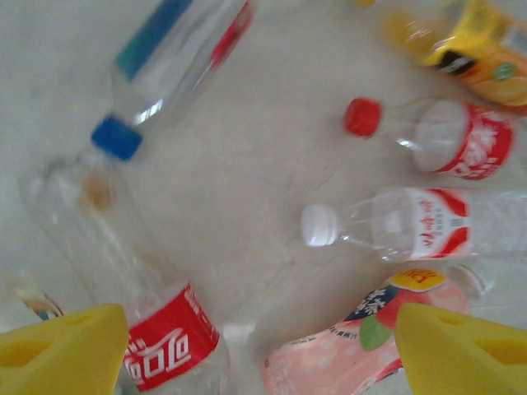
**Question:** Can you estimate how wide the red label at (165,346) actually is? In millimeters, please. No need to be exact. Digits only.
**Answer:** 61

**Question:** Work out which of the red label at (165,346) and the pale worktop at (248,164) is closer to the camera.
**Answer:** red label

